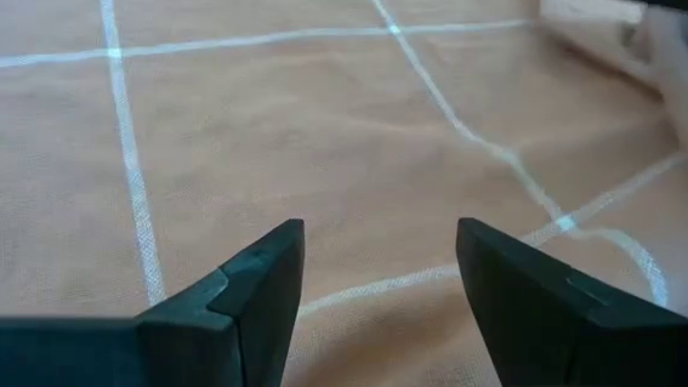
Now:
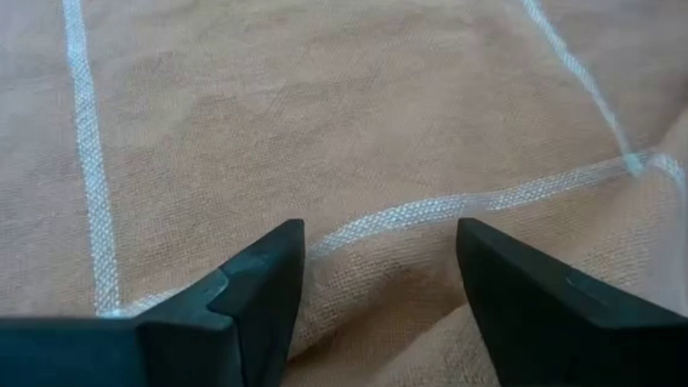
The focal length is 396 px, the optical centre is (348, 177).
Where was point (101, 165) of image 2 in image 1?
[151, 252]
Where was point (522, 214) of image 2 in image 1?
[455, 291]
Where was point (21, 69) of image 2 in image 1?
[86, 174]
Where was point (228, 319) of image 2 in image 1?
on the gripper
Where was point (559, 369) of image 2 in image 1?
on the gripper
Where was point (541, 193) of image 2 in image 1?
hidden
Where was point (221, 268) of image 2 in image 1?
on the gripper
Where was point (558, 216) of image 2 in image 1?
hidden
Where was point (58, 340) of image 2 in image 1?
on the gripper
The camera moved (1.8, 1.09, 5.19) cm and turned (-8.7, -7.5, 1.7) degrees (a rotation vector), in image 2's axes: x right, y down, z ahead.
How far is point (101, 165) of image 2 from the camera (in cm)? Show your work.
Match in image 1: (151, 252)
Lens distortion: small
With the camera's turn undone = (151, 252) rotated by (8.7, 7.5, -1.7) degrees = (216, 193)
Disparity in x = 216 - 101 = 115 px
Pixels from centre = 216 - 348 = -132 px
Depth = (focal length * move right - pixels from centre * move ahead) / disparity = (396 * 1.8 - (-132) * 5.19) / 115 = (712.8 - (-685.08)) / 115 = 1397.88 / 115 = 12.2 cm
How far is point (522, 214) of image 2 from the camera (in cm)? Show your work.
Match in image 1: (455, 291)
Lens distortion: small
With the camera's turn undone = (455, 291) rotated by (8.7, 7.5, -1.7) degrees = (511, 228)
Disparity in y = 228 - 214 = 14 px
Pixels from centre = 228 - 177 = 51 px
Depth = (focal length * move down - pixels from centre * move ahead) / disparity = (396 * 1.09 - 51 * 5.19) / 14 = (431.64 - 264.69) / 14 = 166.95 / 14 = 11.9 cm
